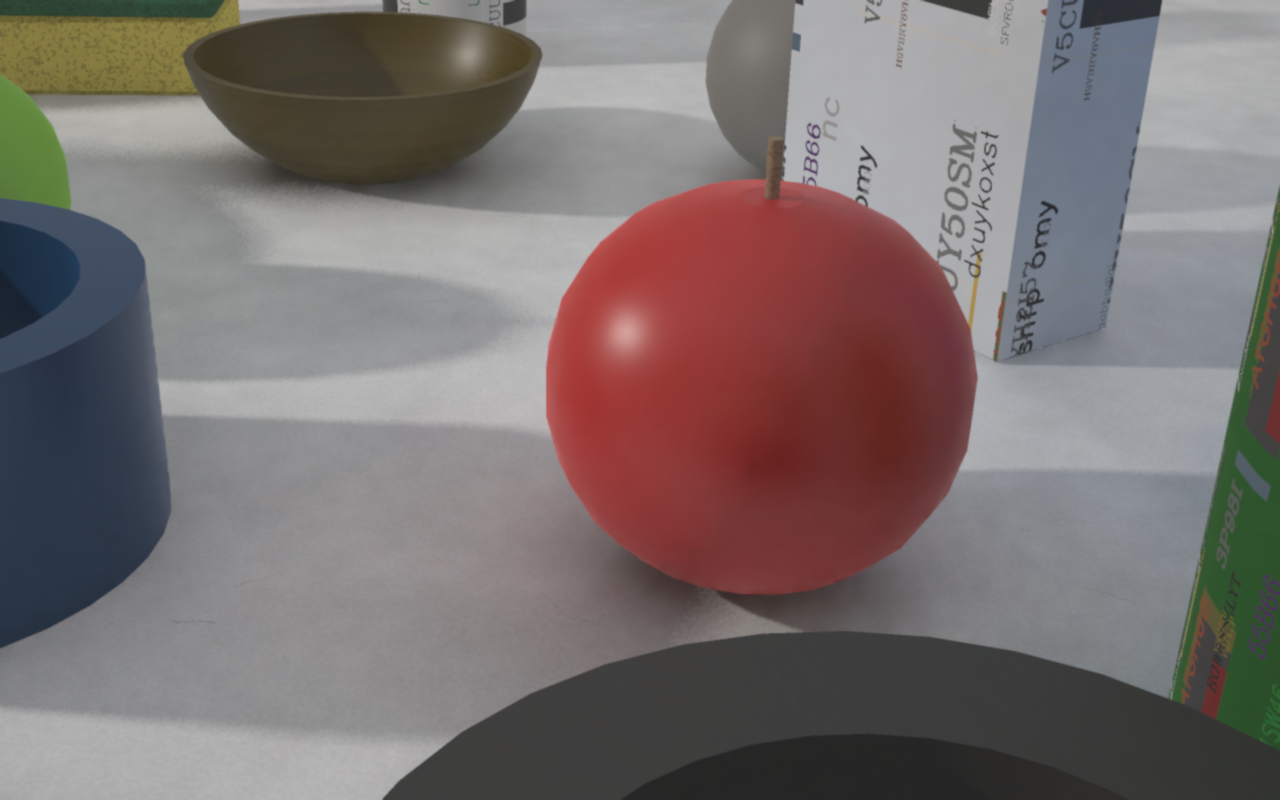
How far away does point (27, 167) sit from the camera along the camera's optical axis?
1.177 ft

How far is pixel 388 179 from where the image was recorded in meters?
0.475

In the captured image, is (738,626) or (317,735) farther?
(738,626)

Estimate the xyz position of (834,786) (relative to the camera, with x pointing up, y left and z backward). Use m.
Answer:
(-0.043, -0.022, -0.177)

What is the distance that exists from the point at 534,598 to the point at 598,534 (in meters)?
0.025

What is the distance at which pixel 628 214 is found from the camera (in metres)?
0.465

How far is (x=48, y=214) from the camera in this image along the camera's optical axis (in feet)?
1.025

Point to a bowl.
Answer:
[364,69]

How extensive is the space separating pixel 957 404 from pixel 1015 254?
115 mm

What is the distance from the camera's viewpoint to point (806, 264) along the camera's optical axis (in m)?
0.253

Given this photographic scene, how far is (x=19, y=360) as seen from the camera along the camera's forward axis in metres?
0.253

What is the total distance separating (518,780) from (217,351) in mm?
229

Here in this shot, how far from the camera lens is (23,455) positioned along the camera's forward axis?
256 millimetres

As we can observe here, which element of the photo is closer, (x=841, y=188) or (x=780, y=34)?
(x=841, y=188)

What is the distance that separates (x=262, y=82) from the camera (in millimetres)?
514

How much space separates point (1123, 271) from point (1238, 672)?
0.241 m

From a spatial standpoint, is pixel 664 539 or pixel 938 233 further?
pixel 938 233

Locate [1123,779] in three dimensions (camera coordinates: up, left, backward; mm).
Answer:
(-40, -51, -169)
